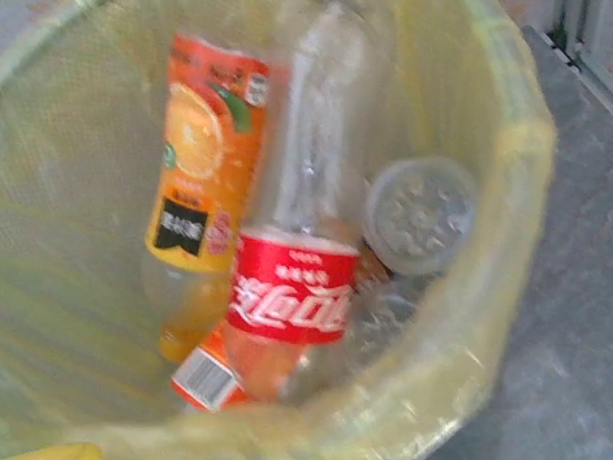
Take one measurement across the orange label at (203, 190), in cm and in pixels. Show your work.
True span: about 12.1 cm
Edges: (193, 269), (222, 50)
Apparent span = sqrt((222 - 193)^2 + (269 - 50)^2) = 221 px
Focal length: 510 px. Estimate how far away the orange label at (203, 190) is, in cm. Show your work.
Depth = focal length * true span / apparent span = 510 * 12.1 / 221 = 27.9 cm
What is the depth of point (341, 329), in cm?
25.9
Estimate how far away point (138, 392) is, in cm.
29.0
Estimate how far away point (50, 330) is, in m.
0.26
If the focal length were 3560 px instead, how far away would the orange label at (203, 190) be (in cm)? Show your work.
Depth = focal length * true span / apparent span = 3560 * 12.1 / 221 = 194.9 cm
